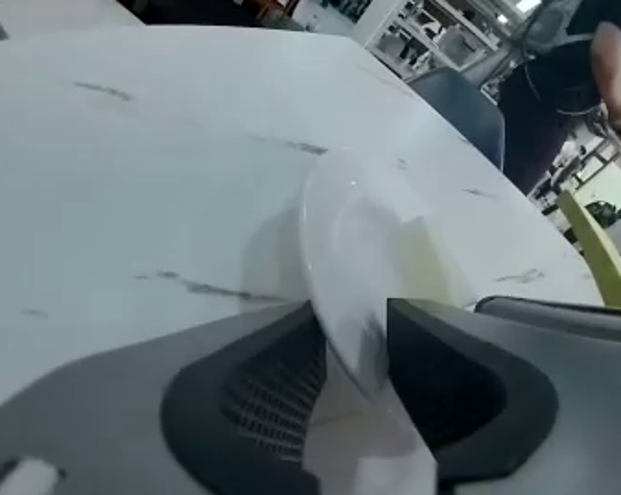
Comparing the point at column 358, row 116 and the point at column 247, row 50, the more distant object is the point at column 358, row 116.
Seen from the camera, the point at column 406, row 59 lies further off than the point at column 491, row 271 by about 2.309 meters.
Between the point at column 507, row 230 and the point at column 456, row 247, the one that comes first in depth is the point at column 456, row 247.
